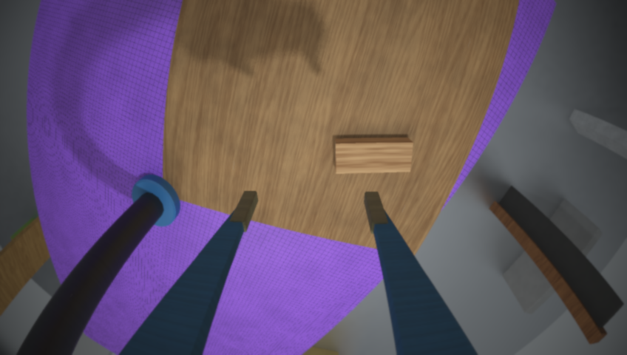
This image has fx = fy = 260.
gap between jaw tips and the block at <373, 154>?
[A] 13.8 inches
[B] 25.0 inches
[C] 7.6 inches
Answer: [C]
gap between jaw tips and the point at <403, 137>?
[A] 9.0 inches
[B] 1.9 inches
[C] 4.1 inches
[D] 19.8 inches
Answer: [A]
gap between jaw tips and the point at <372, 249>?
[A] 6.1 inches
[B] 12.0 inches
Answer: [B]
